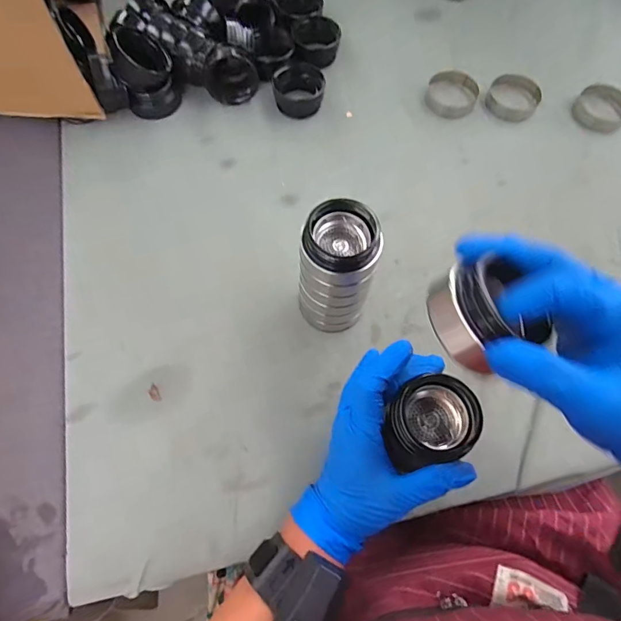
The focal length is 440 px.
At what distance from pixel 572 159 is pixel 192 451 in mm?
551

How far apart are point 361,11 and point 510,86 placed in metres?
0.245

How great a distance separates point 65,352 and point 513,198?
515mm

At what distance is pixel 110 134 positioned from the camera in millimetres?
531

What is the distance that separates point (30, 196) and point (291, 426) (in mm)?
379

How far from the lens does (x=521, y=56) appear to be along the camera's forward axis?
62.7 centimetres

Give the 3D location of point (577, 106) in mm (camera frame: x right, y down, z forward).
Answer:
(351, -269, 578)

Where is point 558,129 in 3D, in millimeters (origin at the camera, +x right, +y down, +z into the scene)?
(320, -233, 566)

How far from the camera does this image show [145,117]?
0.545 meters

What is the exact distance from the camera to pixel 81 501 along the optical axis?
1.193 ft

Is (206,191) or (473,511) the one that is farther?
(206,191)

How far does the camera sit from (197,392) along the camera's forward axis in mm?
409

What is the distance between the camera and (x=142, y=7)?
0.557 meters

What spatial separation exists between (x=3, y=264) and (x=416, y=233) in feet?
1.427

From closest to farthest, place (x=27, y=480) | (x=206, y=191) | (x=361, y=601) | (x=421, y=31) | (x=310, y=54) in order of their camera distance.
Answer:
(x=361, y=601), (x=27, y=480), (x=206, y=191), (x=310, y=54), (x=421, y=31)

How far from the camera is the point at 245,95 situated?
540 millimetres

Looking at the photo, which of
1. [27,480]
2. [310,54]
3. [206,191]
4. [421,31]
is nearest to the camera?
[27,480]

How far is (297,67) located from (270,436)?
0.444 meters

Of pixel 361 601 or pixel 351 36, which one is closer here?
pixel 361 601

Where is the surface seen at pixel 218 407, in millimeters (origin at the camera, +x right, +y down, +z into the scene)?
(-84, 90, 403)

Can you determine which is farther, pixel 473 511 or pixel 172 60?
pixel 172 60

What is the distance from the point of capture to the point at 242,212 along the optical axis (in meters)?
0.504

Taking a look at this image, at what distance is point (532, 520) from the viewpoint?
0.385 meters
